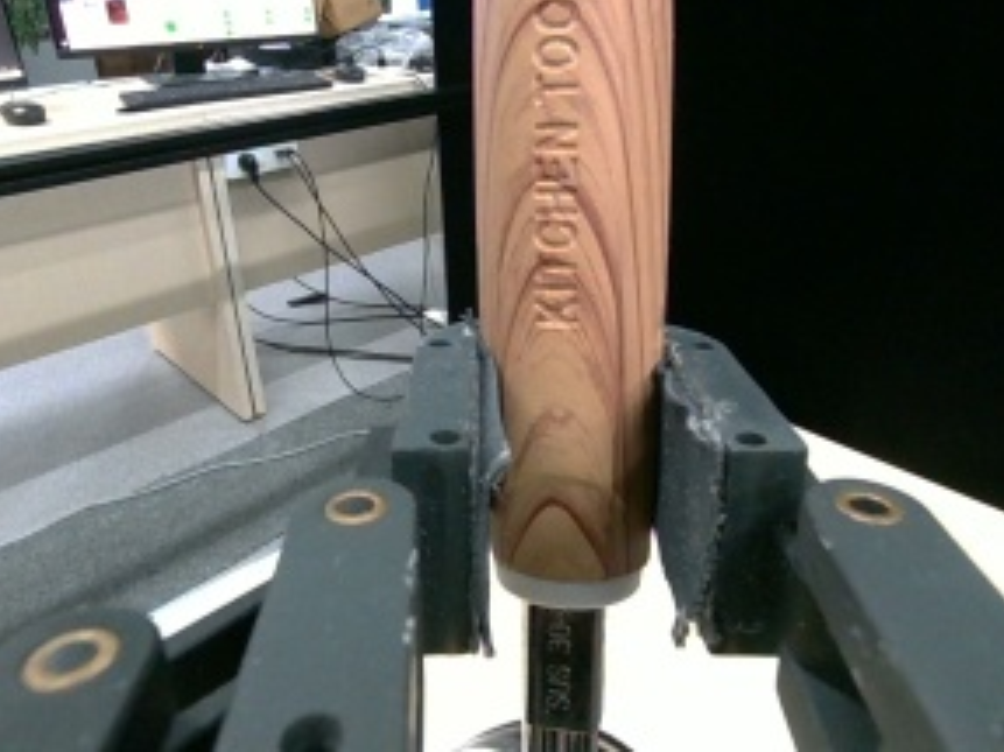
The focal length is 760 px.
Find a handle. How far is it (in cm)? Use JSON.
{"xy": [571, 8], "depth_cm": 8.8}
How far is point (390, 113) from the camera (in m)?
1.33
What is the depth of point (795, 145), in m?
1.13
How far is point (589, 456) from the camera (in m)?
0.10
